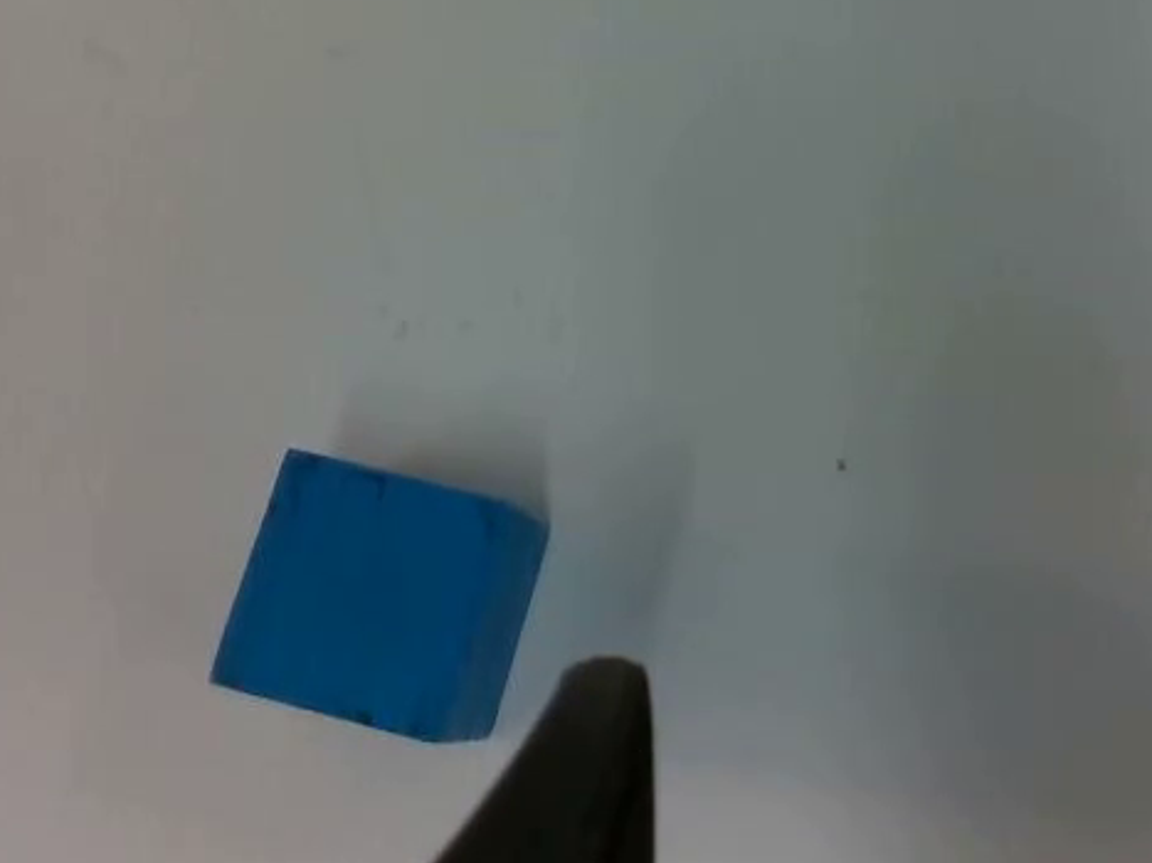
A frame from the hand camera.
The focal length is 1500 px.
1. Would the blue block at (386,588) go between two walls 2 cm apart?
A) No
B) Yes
A
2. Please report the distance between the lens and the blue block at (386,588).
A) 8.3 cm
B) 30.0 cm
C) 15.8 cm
B
